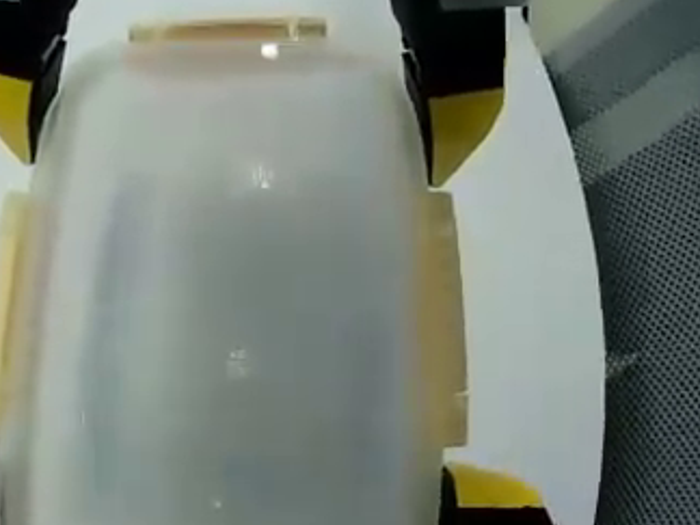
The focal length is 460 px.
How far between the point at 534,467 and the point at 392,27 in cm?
22.8

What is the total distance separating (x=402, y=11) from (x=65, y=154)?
0.129 meters

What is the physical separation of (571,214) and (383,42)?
13.1cm

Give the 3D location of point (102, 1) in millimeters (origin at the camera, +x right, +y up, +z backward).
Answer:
(-135, 157, -209)

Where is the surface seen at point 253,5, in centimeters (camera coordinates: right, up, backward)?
(-4.5, 14.2, -22.1)

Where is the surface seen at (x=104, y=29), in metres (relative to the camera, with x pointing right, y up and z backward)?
(-0.127, 0.131, -0.202)

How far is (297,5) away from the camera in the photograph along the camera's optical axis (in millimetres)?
225

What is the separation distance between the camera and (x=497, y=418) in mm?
177

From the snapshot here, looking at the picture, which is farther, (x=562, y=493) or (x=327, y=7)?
(x=327, y=7)

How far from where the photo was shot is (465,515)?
0.084 meters

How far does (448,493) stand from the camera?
0.308ft

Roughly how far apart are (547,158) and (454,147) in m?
0.133

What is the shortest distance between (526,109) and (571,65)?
0.053 metres

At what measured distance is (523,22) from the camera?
0.257 m

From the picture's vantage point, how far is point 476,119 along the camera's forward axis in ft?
0.358

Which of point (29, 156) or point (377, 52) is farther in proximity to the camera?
point (377, 52)

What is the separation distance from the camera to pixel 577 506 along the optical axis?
173 mm

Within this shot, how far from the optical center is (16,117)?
88 millimetres

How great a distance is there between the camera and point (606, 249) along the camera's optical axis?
23.4 centimetres

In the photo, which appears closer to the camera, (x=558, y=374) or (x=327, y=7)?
(x=558, y=374)

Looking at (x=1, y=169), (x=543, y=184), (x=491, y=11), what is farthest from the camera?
(x=543, y=184)

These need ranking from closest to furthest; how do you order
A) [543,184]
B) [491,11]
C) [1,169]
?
[491,11] < [1,169] < [543,184]

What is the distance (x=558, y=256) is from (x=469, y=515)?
0.152 m
